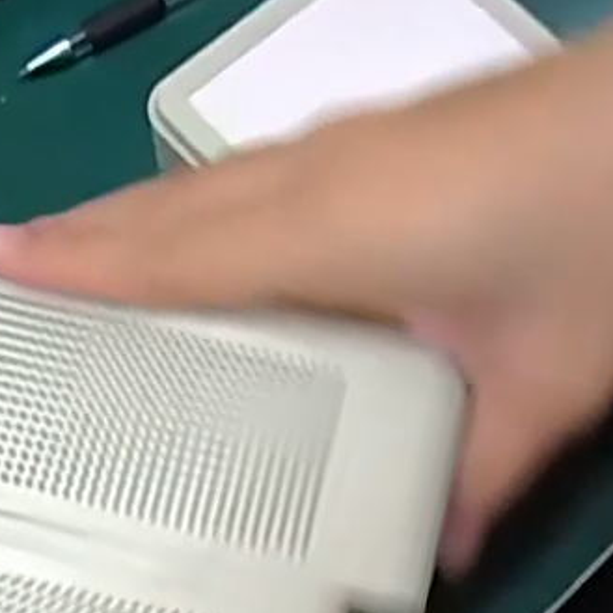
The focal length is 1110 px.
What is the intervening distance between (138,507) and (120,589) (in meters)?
0.016

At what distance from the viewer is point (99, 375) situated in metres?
0.226

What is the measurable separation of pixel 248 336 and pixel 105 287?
0.101ft

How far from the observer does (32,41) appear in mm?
365

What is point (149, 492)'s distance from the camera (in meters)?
0.220

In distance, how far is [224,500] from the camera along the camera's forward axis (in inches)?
8.71

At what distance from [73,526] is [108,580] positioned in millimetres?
13

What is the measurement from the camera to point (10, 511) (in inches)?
8.51

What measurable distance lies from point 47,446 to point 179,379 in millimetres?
29

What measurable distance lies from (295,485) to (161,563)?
30 millimetres

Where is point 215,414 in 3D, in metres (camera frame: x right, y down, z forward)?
(-0.018, 0.022, 0.225)

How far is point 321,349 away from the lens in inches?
9.01

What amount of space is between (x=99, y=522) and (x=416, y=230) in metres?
0.083

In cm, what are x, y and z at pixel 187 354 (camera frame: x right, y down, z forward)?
(-2.4, 1.0, 22.8)

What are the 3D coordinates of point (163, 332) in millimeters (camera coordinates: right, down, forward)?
(-29, 5, 228)

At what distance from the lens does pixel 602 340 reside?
0.217 metres

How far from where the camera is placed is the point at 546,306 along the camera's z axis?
0.707ft

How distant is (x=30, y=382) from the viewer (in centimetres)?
22.4
